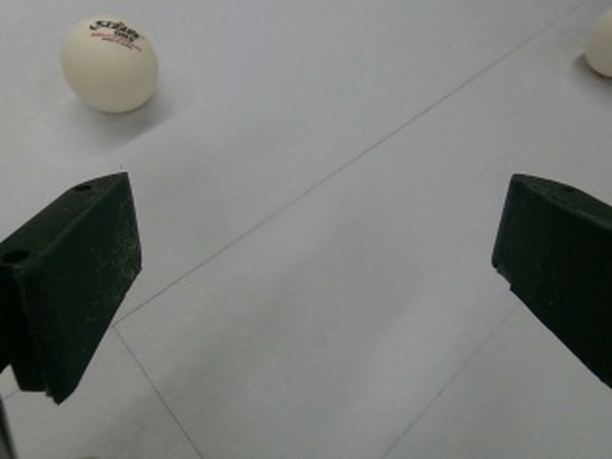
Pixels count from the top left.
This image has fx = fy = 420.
the surface at (8, 106) range from camera = 7.3 inches
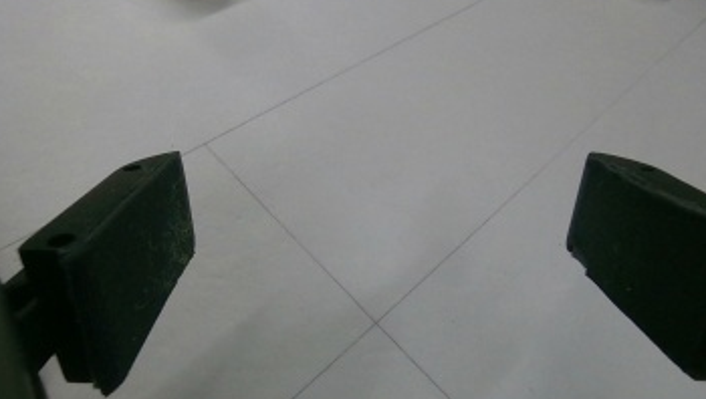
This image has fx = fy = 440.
the surface at (392, 142) range from camera = 6.9 inches
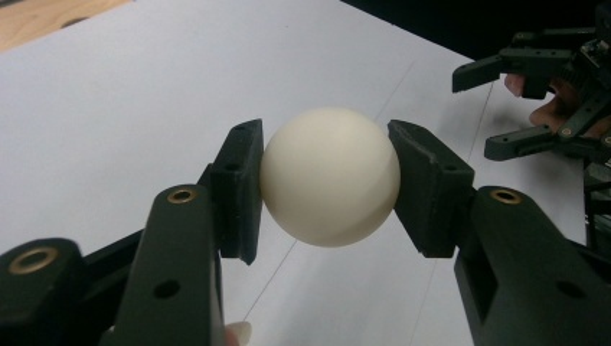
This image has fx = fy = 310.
the surface at (391, 248) range from camera = 8.8 inches
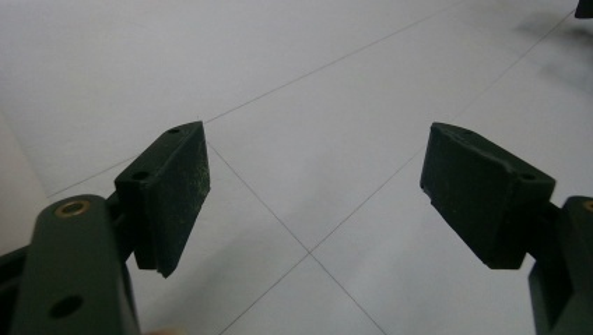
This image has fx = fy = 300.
the surface at (104, 141) range from camera = 6.0 inches
